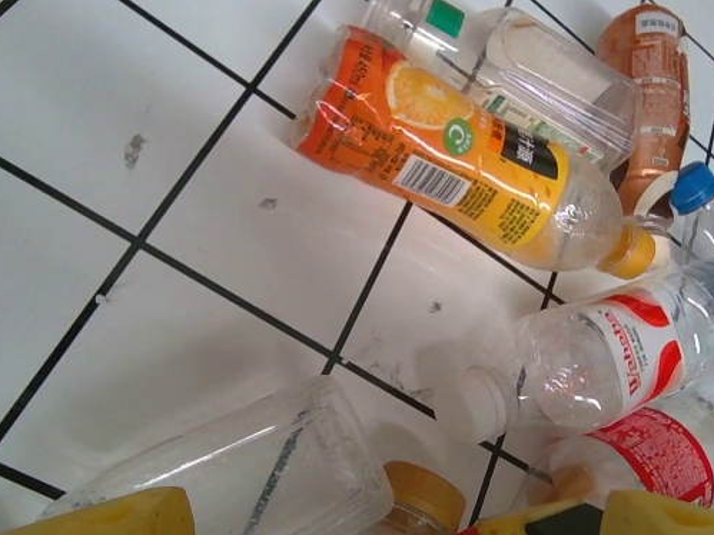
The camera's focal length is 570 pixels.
In the photo, is the yellow cap near <422, 489> further right or further left than the brown-labelled bottle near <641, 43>?

left

Horizontally in the photo, is the path from the brown-labelled bottle to the white cap near <470, 406> to the right or to the left?

left

To end up at the brown-labelled bottle, does the yellow cap near <422, 489> have to move farther from the camera or closer to it?

farther

Is the white cap near <470, 406> under 20 mm across? Reply YES or NO.

NO

